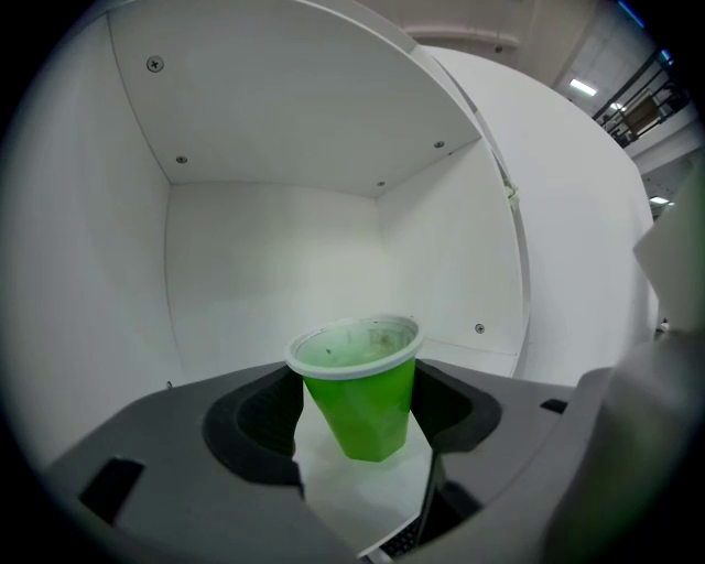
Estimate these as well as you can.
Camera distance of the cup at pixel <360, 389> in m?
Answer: 0.058 metres
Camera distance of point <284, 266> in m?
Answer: 0.245 metres
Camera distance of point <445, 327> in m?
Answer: 0.253 metres
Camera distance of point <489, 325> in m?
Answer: 0.193 metres
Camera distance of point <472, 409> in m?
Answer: 0.039 metres
